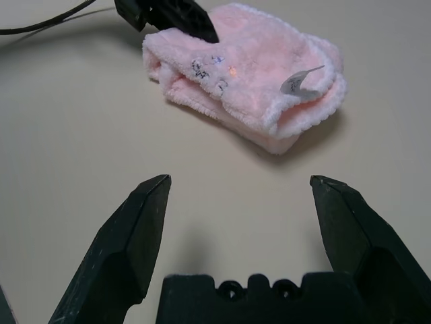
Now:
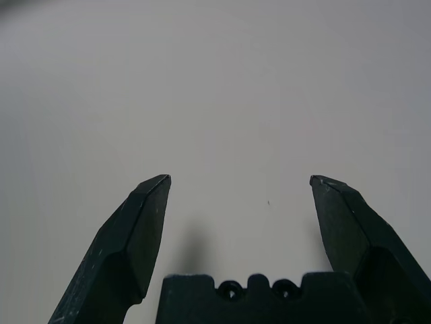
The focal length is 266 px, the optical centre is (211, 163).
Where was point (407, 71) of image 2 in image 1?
[356, 48]
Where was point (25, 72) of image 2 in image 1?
[21, 70]
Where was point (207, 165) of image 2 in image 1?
[208, 132]
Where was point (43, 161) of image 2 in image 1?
[63, 142]
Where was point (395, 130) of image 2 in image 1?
[352, 93]
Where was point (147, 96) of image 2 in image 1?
[143, 82]
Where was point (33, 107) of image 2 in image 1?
[39, 99]
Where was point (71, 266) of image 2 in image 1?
hidden
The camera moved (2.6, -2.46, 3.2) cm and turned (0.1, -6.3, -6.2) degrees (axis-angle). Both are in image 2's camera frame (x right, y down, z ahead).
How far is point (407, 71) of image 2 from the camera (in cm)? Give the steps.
Match in image 1: (356, 48)
Lens distortion: small
Without the rotation = (356, 48) rotated by (-0.1, 6.3, 6.2) degrees = (409, 59)
Disparity in y = 59 − 71 = -12 px
Pixels from centre = 59 − 163 = -104 px
Depth = (focal length × move down − pixels from centre × move ahead) / disparity = (266 × (-2.46) − (-104) × 3.2) / (-12) = (-654.36 − (-332.8)) / (-12) = -321.56 / (-12) = 26.8 cm
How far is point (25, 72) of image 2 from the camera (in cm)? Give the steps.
Match in image 1: (21, 70)
Lens distortion: small
Without the rotation = (21, 70) rotated by (-0.1, 6.3, 6.2) degrees = (72, 59)
Disparity in x = 72 − 25 = 47 px
Pixels from centre = 72 − 211 = -139 px
Depth = (focal length × move right − pixels from centre × move ahead) / disparity = (266 × 2.6 − (-139) × 3.2) / 47 = (691.6 − (-444.8)) / 47 = 1136.4 / 47 = 24.2 cm
